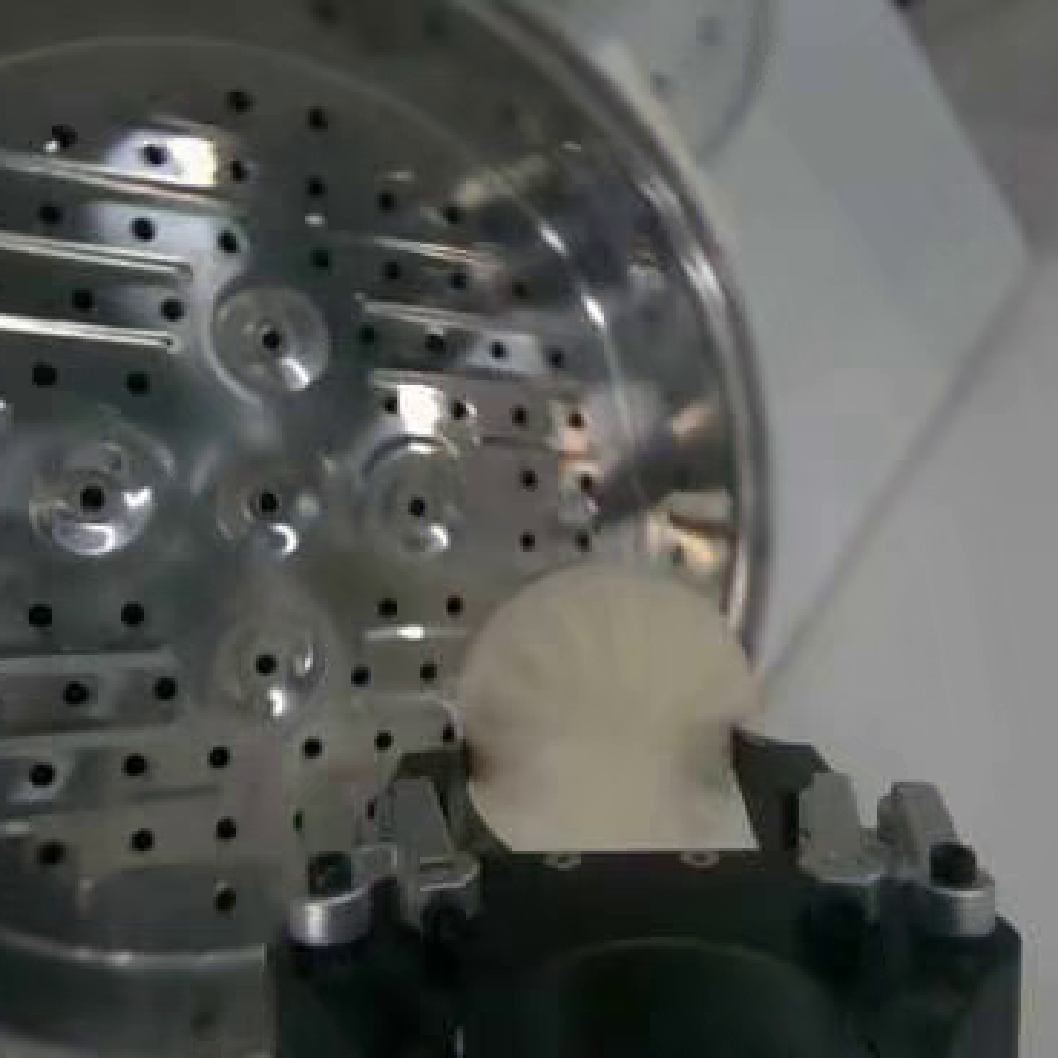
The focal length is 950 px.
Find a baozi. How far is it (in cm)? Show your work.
Pixel: (602, 711)
Endpoints: (461, 705), (754, 705)
Apparent size = 754 - 461 = 293 px
Real size ≈ 7.4 cm
Depth = focal length · real size / apparent size = 950 · 7.4 / 293 = 24.0 cm
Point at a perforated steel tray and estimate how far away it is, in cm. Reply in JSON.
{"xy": [153, 490], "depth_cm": 28.3}
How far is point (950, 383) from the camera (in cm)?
68.5
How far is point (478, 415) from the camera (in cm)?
33.8
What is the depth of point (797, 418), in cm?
61.2
